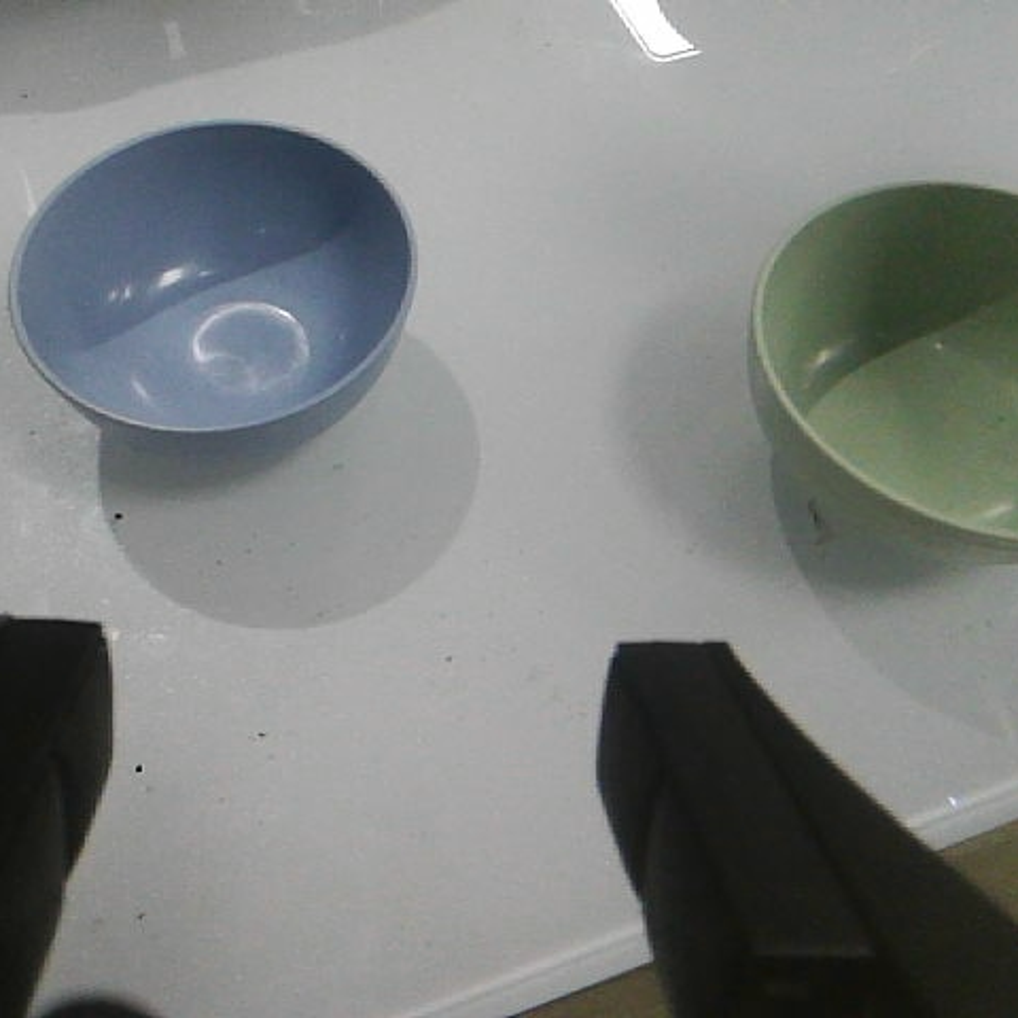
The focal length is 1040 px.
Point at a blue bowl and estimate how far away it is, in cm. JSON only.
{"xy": [213, 281], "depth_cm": 40.8}
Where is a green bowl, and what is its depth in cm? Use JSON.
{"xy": [898, 350], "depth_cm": 36.7}
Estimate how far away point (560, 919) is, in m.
0.292
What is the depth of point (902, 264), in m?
0.357
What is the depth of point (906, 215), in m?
0.347
